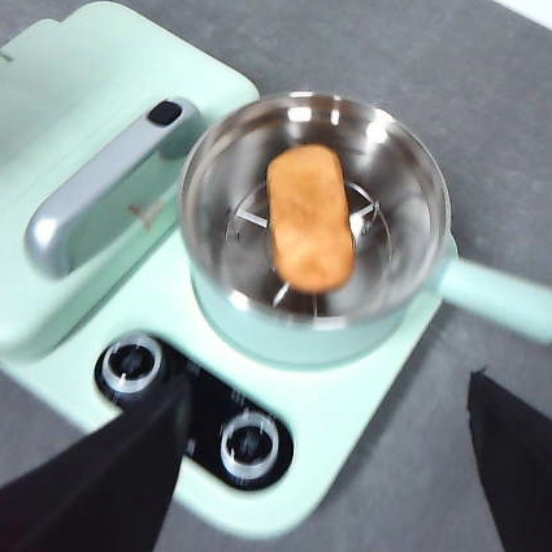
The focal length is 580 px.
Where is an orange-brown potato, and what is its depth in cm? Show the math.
Pixel: (313, 248)
Endpoints: (301, 145), (318, 292)
Span in pixels = √((318 − 301)² + (292 − 145)²) = 148 px
Real span ≈ 9.1 cm
Distance = focal length × real span / span in pixels = 580 × 9.1 / 148 = 35.7 cm
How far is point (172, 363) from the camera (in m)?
0.36
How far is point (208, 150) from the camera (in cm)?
33.8
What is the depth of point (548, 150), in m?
0.55
